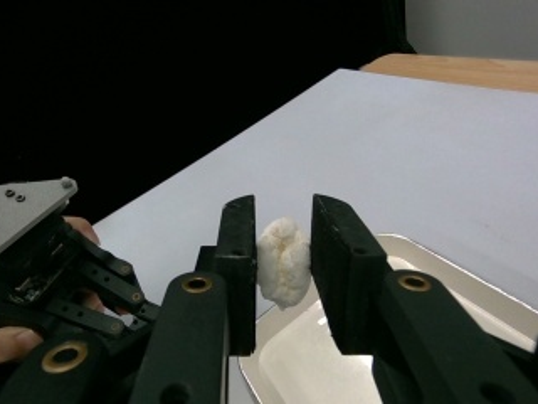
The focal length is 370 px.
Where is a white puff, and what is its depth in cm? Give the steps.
Pixel: (281, 244)
Endpoints: (284, 217), (284, 307)
Size in pixels = 307 - 217 = 90 px
Physical size ~ 2.5 cm
Depth = focal length * physical size / size in pixels = 370 * 2.5 / 90 = 10.3 cm
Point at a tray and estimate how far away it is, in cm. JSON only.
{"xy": [296, 371], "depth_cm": 24.0}
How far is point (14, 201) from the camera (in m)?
0.191
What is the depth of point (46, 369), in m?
0.052
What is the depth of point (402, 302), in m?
0.063
